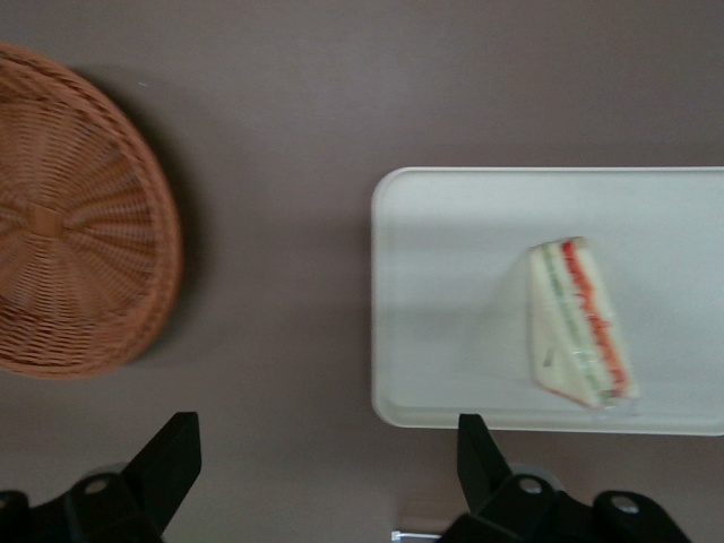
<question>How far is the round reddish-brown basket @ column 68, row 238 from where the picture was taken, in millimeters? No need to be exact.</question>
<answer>418 millimeters</answer>
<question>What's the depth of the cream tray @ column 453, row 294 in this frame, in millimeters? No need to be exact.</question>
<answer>422 millimeters</answer>
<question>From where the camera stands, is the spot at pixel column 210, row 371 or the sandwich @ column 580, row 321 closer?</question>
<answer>The sandwich @ column 580, row 321</answer>
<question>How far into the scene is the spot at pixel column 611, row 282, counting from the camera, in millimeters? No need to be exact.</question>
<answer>407 millimeters</answer>
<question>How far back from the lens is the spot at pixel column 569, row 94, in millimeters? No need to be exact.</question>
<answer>362 millimeters</answer>
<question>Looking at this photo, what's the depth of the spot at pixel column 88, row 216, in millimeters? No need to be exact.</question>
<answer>411 millimeters</answer>
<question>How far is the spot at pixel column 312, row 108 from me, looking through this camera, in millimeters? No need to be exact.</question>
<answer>381 millimeters</answer>
